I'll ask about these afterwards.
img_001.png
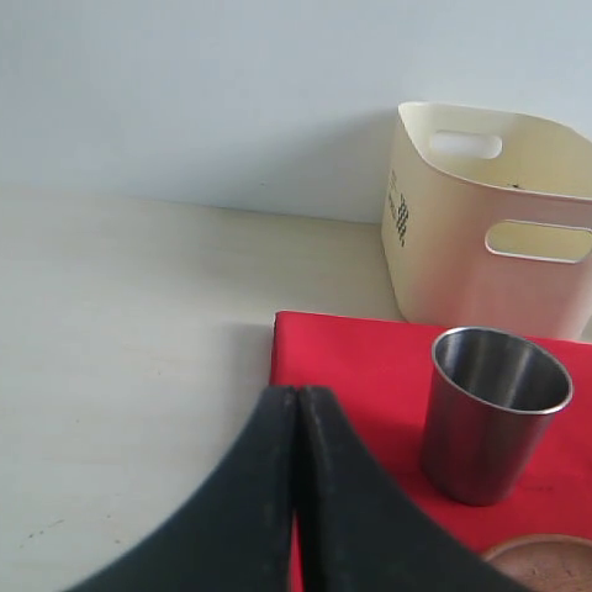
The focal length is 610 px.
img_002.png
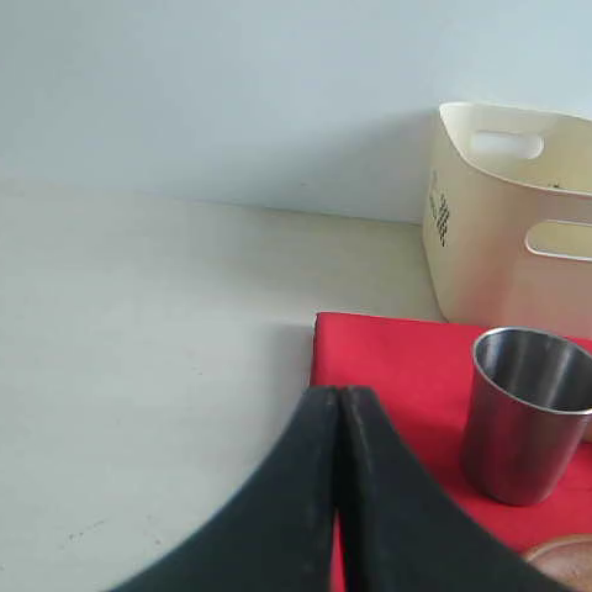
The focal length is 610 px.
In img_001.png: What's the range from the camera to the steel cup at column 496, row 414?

Approximately 30.5 cm

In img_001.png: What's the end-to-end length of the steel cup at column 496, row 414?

Approximately 9.8 cm

